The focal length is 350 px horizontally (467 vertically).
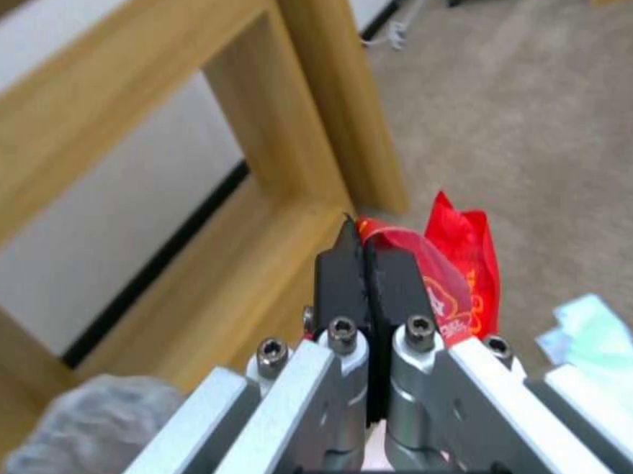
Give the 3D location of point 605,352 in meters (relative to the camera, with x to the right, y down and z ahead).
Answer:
(0.351, 0.106, 0.407)

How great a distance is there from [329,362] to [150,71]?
46.4cm

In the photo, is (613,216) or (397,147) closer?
(613,216)

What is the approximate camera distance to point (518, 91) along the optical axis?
2.673 feet

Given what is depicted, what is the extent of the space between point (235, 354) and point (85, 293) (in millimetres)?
647

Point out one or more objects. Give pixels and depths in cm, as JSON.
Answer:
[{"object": "light-blue mask", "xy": [602, 344], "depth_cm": 41.2}]

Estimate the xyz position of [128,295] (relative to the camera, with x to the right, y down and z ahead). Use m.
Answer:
(-0.568, 0.134, 1.065)

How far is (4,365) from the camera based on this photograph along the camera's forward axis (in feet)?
1.814

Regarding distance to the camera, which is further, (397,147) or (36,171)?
(397,147)

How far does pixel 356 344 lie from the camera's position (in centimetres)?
9.1

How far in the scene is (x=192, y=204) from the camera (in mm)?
1137

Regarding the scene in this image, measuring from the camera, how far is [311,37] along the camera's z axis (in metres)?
0.639

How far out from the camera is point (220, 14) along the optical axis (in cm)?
48.8

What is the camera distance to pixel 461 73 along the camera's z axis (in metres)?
0.985

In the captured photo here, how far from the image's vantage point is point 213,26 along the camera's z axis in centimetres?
48.6

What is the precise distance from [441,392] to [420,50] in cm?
128.8

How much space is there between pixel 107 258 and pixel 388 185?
2.668 feet
